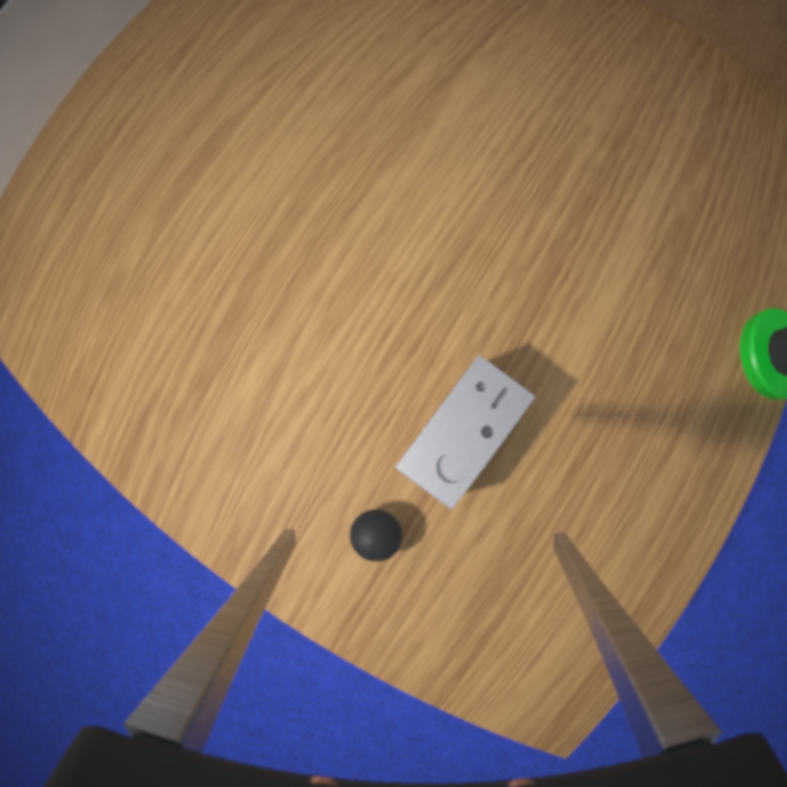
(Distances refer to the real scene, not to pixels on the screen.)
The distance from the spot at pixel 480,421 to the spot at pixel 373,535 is 11.7 centimeters.
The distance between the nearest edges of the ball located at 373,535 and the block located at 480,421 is 3.8 centimeters.
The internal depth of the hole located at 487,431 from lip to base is 1.1 centimeters.
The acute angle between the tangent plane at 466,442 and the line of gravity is 89°.
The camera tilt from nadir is 9°.
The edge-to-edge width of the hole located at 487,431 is 0.9 centimeters.
